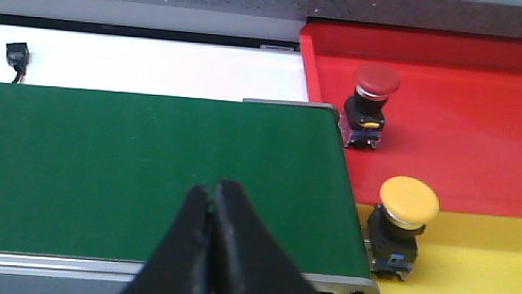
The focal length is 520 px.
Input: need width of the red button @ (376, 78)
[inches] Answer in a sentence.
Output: To grasp the red button @ (376, 78), the gripper must open about 1.4 in.
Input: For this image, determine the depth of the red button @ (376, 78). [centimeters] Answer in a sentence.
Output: From the viewpoint of this photo, the red button @ (376, 78) is 44.9 cm away.
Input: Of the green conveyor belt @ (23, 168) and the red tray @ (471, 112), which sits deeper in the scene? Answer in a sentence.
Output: Of the green conveyor belt @ (23, 168) and the red tray @ (471, 112), the camera is farther from the red tray.
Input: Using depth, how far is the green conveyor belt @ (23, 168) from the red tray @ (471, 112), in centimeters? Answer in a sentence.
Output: The actual distance between the green conveyor belt @ (23, 168) and the red tray @ (471, 112) is close to 43.3 cm.
